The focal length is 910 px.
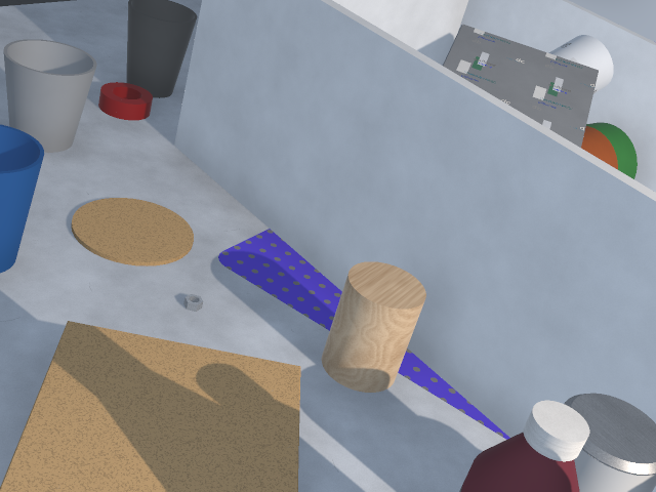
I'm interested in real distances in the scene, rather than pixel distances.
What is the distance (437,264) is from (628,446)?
241mm

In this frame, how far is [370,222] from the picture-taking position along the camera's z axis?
75.8 centimetres

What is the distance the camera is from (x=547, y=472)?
447mm

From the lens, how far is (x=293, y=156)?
0.817 m

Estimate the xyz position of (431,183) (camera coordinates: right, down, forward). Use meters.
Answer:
(0.080, -0.048, 0.701)

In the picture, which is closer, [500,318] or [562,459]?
[562,459]

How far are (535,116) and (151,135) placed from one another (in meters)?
0.405

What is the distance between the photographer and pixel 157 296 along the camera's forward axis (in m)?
0.722

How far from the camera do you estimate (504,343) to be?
673 millimetres

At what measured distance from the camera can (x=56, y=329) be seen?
0.658m

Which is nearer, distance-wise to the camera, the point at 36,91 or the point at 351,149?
the point at 351,149

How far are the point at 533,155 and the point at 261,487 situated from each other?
289 millimetres

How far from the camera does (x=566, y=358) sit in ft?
2.081

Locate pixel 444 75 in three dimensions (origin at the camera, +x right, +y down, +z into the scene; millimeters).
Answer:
(87, -127, 674)

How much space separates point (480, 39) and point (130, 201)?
1.201ft

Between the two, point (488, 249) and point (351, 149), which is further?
point (351, 149)

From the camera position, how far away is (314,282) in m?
0.799

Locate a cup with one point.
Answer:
(47, 93)
